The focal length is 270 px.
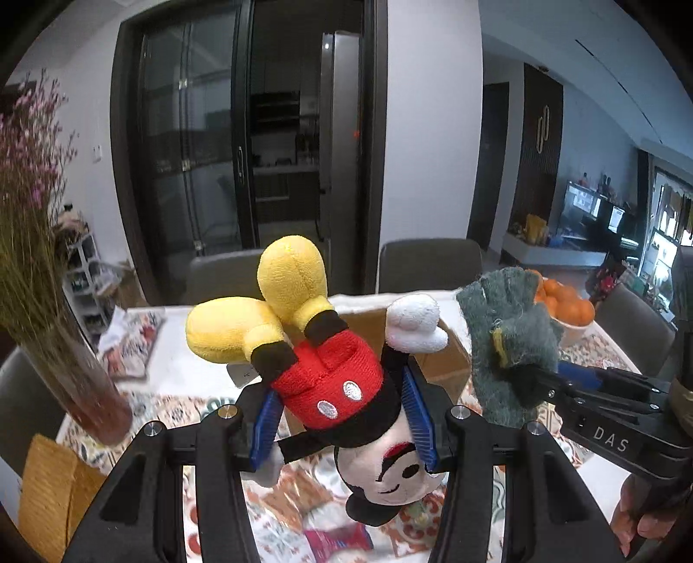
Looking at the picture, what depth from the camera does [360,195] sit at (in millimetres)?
1547

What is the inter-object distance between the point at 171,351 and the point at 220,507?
59.2 cm

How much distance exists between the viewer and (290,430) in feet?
0.935

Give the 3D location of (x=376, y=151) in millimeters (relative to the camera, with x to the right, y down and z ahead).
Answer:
(173, -748, 1241)

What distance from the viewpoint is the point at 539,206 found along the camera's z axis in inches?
91.11

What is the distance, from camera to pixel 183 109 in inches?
40.14

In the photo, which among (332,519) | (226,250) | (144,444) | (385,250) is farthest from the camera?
(226,250)

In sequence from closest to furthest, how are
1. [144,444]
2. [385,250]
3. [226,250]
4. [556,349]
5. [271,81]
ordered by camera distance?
[144,444], [556,349], [385,250], [226,250], [271,81]

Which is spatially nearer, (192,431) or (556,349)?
(192,431)

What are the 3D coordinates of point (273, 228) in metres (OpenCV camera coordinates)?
(-0.884, -0.843, 3.221)

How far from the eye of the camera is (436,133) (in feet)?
3.967

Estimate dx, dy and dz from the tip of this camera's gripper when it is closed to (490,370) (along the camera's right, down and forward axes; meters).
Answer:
(0.091, 0.012, 0.011)

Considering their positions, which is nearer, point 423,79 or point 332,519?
point 332,519

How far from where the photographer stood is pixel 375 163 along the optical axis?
127.9 centimetres

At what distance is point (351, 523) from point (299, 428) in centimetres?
15.9

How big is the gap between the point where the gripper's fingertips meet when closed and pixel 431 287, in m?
0.696

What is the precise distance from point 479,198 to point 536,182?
2.769 ft

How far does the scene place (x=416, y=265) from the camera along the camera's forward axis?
0.759 meters

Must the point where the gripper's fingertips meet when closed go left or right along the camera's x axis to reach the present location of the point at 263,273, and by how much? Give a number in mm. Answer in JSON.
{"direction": "left", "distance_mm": 29}

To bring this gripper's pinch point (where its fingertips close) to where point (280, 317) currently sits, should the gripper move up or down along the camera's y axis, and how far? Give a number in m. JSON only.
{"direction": "up", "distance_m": 0.026}

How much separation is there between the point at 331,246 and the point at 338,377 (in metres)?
1.723

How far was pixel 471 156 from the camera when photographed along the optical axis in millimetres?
1296

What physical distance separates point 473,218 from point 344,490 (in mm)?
3502

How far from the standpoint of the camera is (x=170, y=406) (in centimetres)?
38.4

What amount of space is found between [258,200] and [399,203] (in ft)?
7.615

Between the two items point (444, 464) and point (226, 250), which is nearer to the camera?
point (444, 464)

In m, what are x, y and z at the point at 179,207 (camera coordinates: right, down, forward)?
(-1.002, -0.530, 1.340)
